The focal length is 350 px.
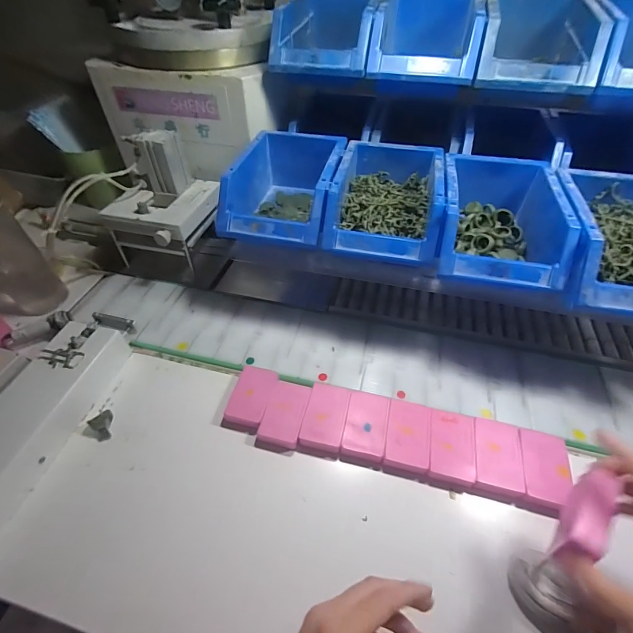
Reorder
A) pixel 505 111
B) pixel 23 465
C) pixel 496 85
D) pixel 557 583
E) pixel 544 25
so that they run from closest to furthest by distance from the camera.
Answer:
pixel 557 583 → pixel 23 465 → pixel 496 85 → pixel 544 25 → pixel 505 111

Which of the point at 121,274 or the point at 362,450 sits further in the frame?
the point at 121,274

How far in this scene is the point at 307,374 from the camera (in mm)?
430

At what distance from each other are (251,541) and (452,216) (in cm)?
41.8

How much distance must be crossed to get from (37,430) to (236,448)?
203 millimetres

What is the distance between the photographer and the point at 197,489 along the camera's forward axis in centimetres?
41.4

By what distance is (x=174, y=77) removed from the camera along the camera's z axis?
0.474 m

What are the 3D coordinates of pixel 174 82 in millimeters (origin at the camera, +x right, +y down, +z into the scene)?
(-193, -318, 476)

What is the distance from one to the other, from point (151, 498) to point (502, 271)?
0.453 m

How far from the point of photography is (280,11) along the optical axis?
42.5cm

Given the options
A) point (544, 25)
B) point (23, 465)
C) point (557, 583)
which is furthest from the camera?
point (544, 25)

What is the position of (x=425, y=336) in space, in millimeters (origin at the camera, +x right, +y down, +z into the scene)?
(146, 27, 471)

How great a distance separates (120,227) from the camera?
1.625 ft

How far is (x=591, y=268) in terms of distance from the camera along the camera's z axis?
32.5cm

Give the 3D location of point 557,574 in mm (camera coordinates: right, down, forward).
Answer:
(191, 204, 277)

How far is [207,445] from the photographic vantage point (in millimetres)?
426

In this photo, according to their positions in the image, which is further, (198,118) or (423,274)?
(198,118)

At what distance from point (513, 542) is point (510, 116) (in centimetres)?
57.1

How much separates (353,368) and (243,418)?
14.4 centimetres

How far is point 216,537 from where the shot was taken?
403 millimetres

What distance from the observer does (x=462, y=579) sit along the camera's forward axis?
304 millimetres

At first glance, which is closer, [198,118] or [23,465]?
[23,465]

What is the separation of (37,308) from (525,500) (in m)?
0.678
